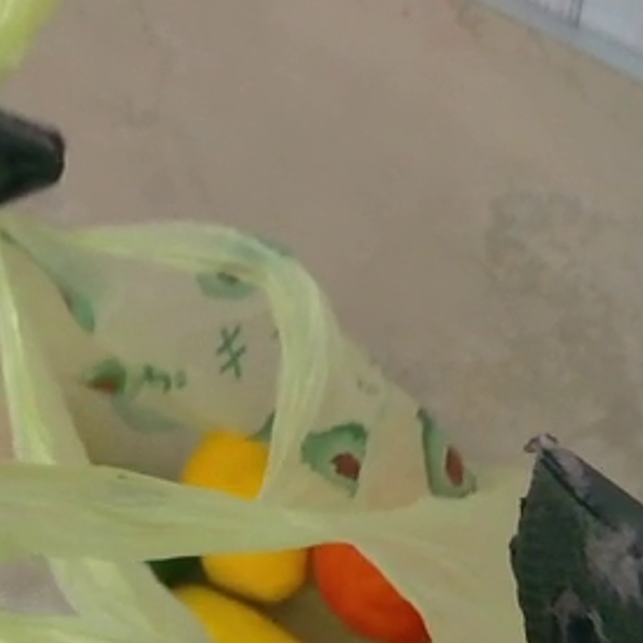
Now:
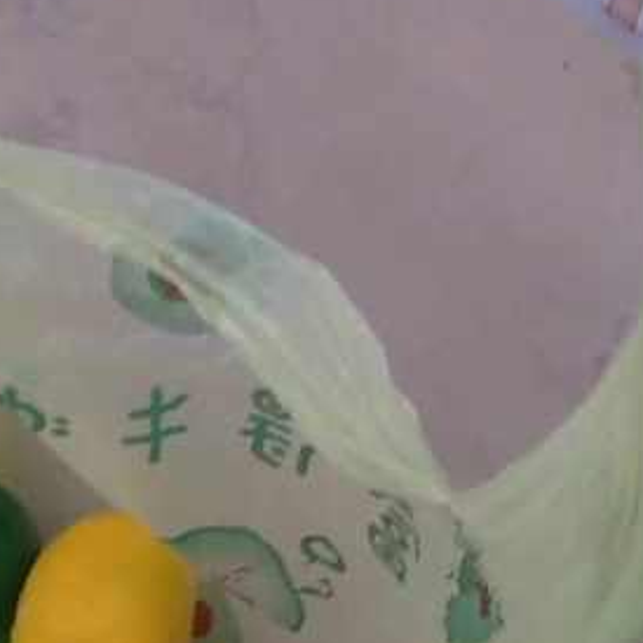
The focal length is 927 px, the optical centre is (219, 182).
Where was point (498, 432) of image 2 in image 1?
[434, 306]
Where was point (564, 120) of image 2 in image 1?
[415, 58]
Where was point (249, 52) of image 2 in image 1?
[158, 68]
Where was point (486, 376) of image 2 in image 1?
[414, 269]
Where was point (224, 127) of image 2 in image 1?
[161, 137]
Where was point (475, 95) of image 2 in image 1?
[344, 55]
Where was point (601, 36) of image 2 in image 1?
out of view
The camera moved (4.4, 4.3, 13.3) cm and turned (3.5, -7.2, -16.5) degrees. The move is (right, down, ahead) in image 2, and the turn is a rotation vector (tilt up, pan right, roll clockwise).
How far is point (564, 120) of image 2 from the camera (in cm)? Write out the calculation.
Same point in image 1: (415, 58)
Lens distortion: small
Without the rotation = (415, 58) rotated by (-3.5, 7.2, 16.5) degrees = (558, 191)
Parallax in y = 191 - 120 = 71 px
Pixels from centre = 191 - 182 = 9 px
Depth = (focal length × move down - pixels from centre × move ahead) / parallax = (927 × 4.3 - 9 × 13.3) / 71 = (3986.1 - 119.7) / 71 = 3866.4 / 71 = 54.5 cm
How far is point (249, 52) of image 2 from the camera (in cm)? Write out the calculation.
Same point in image 1: (158, 68)
Lens distortion: small
Without the rotation = (158, 68) rotated by (-3.5, 7.2, 16.5) degrees = (300, 128)
Parallax in y = 128 - 52 = 76 px
Pixels from centre = 128 - 182 = -54 px
Depth = (focal length × move down - pixels from centre × move ahead) / parallax = (927 × 4.3 - (-54) × 13.3) / 76 = (3986.1 - (-718.2)) / 76 = 4704.3 / 76 = 61.9 cm
